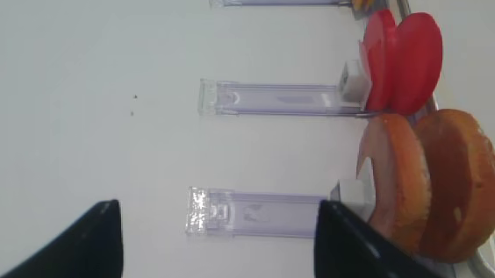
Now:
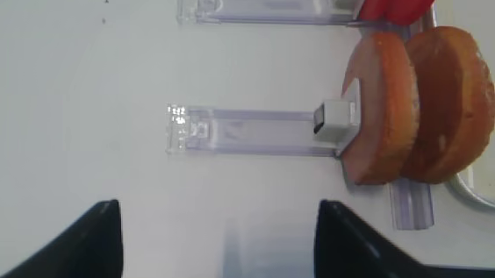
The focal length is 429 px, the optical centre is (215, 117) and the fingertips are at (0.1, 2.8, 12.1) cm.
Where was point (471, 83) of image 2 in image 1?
[477, 155]
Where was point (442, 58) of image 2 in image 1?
[447, 136]
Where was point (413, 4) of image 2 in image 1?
[415, 94]
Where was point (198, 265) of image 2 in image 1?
out of view
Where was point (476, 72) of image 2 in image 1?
[479, 145]
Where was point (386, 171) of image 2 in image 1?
[406, 245]
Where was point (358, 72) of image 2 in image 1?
[369, 152]
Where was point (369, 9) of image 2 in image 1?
[374, 100]
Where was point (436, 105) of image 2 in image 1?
[446, 183]
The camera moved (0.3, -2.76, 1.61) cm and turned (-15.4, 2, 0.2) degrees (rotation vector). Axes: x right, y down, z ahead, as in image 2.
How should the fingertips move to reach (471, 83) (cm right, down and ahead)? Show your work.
In image 1: (477, 155)
Lens distortion: small
Without the rotation = (477, 155) rotated by (15.4, -2, -0.2) degrees = (460, 38)
Parallax in y = 38 − 83 = -45 px
Pixels from centre = 38 − 117 = -79 px
Depth = (focal length × move down − pixels from centre × move ahead) / parallax = (429 × (-2.76) − (-79) × 1.61) / (-45) = (-1184.04 − (-127.19)) / (-45) = -1056.85 / (-45) = 23.5 cm
Right of the camera = (x − centre x) × depth / focal length = (471 − 215) × 23.5 / 429 = 14.0 cm
Down from the camera = (y − centre y) × depth / focal length = (83 − 117) × 23.5 / 429 = -1.9 cm
From the fingertips = (right, down, depth) − fingertips = (14.0, -1.9, 23.5) − (0.1, 2.8, 12.1) = (13.9, -4.7, 11.4) cm
Between the fingers? no
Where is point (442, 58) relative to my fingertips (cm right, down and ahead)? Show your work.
In image 1: (447, 136)
Lens distortion: small
Without the rotation = (447, 136) rotated by (15.4, -2, -0.2) degrees = (433, 19)
Parallax in y = 19 − 58 = -39 px
Pixels from centre = 19 − 117 = -98 px
Depth = (focal length × move down − pixels from centre × move ahead) / parallax = (429 × (-2.76) − (-98) × 1.61) / (-39) = (-1184.04 − (-157.78)) / (-39) = -1026.26 / (-39) = 26.3 cm
Right of the camera = (x − centre x) × depth / focal length = (442 − 215) × 26.3 / 429 = 13.9 cm
Down from the camera = (y − centre y) × depth / focal length = (58 − 117) × 26.3 / 429 = -3.6 cm
From the fingertips = (right, down, depth) − fingertips = (13.9, -3.6, 26.3) − (0.1, 2.8, 12.1) = (13.8, -6.4, 14.2) cm
Between the fingers? no
